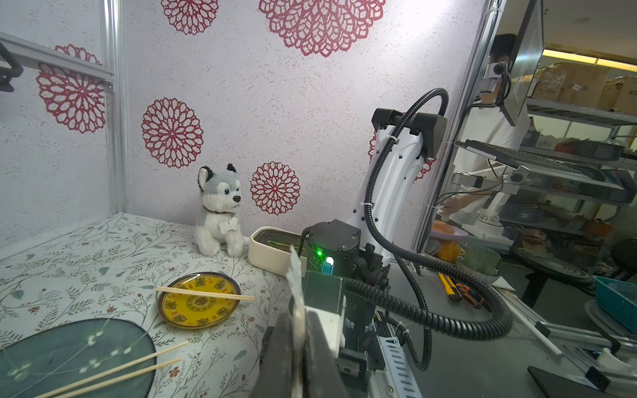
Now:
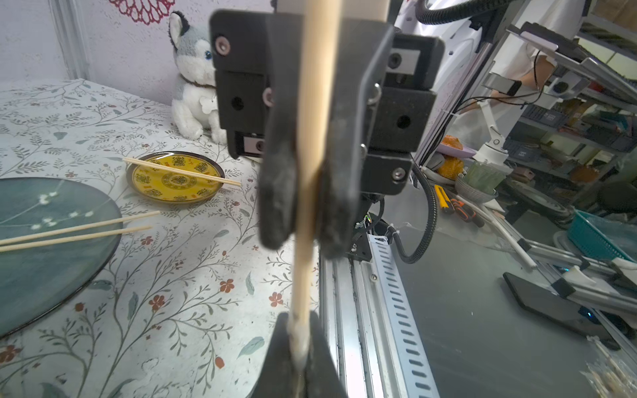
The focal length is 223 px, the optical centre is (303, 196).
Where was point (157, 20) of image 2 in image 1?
[186, 164]
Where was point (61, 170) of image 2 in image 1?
[103, 306]
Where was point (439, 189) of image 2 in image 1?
[443, 275]
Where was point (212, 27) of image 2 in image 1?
moved
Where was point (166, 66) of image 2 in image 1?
[190, 194]
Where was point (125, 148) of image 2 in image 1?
[155, 274]
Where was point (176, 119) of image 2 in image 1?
[198, 241]
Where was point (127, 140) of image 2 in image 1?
[156, 266]
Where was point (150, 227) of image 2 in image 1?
[178, 359]
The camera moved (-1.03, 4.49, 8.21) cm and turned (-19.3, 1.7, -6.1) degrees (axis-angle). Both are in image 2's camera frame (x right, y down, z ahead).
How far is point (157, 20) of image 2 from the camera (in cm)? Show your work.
Same point in image 1: (186, 164)
Lens distortion: small, but non-square pixels can throw off triangulation
Depth ≈ 56.9 cm
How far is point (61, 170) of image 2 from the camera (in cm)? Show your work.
Same point in image 1: (103, 306)
Lens distortion: small
Without the rotation = (103, 306) rotated by (19.3, -1.7, 6.1) degrees = (102, 205)
Disparity in x = 102 − 61 = 41 px
Pixels from centre = 102 − 303 = -201 px
Depth = (focal length × move right − pixels from centre × move ahead) ÷ disparity = (223 × (-1.03) − (-201) × 8.21) ÷ 41 = (-229.69 − (-1650.21)) ÷ 41 = 1420.52 ÷ 41 = 34.6 cm
